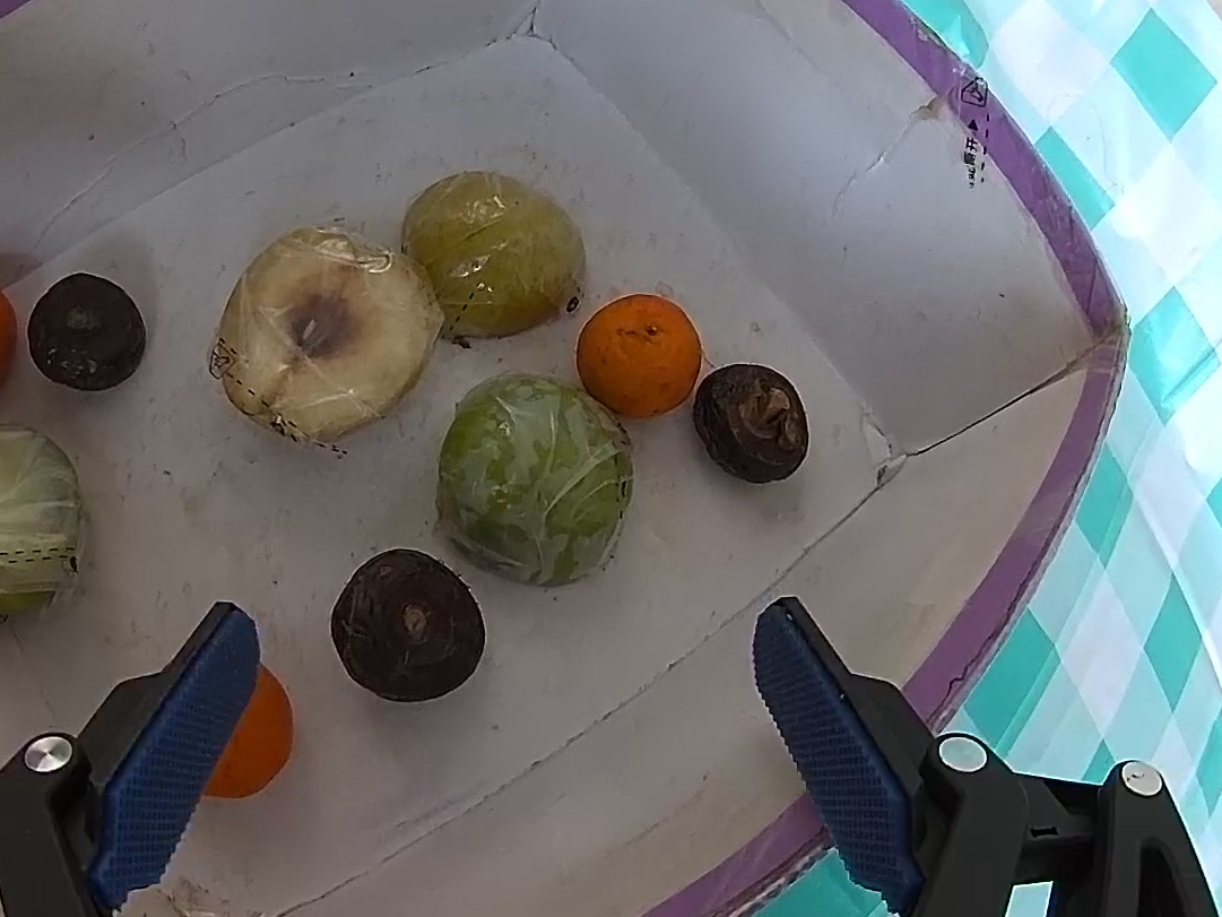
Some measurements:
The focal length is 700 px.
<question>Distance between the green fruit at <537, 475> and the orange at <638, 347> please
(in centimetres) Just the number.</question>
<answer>5.0</answer>
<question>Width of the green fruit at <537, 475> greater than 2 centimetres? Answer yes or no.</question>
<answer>yes</answer>
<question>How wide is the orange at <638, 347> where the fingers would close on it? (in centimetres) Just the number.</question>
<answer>3.8</answer>
